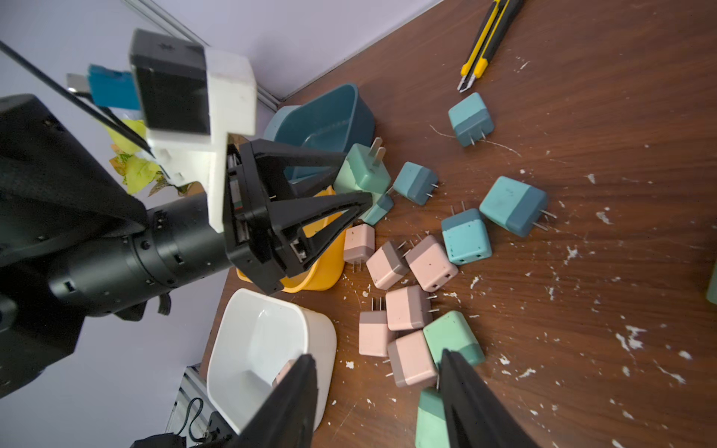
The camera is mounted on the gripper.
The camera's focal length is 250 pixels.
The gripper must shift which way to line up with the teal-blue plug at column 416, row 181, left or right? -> right
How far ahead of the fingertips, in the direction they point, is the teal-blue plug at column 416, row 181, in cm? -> 25.6
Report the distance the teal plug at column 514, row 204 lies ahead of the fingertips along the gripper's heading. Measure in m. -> 0.166
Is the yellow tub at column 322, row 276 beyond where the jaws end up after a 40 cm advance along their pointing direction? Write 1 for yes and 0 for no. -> 0
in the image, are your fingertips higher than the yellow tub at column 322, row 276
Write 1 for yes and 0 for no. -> 0
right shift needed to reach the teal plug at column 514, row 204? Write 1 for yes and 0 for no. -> 1
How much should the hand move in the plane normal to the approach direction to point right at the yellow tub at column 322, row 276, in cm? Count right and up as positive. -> (-7.0, -13.3)
